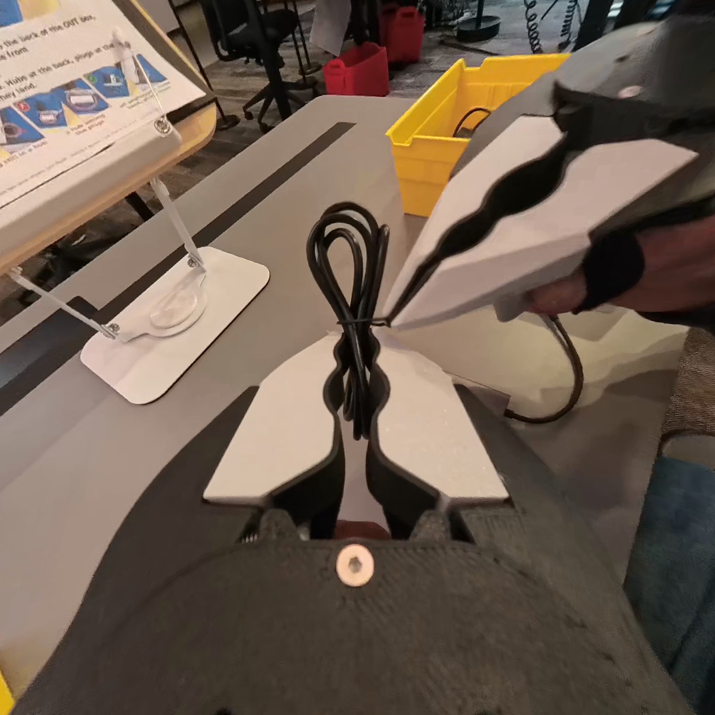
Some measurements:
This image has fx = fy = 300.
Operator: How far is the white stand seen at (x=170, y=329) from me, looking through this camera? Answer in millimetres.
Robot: 371 mm.
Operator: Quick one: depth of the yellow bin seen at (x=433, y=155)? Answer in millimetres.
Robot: 327 mm.
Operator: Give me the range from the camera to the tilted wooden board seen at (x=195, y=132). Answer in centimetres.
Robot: 28.7 cm.
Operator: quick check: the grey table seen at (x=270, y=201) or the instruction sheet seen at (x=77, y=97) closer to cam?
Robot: The instruction sheet.
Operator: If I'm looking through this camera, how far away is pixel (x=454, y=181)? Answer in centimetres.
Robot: 11.9 cm.
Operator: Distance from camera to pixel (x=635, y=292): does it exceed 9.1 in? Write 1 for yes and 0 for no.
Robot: 0
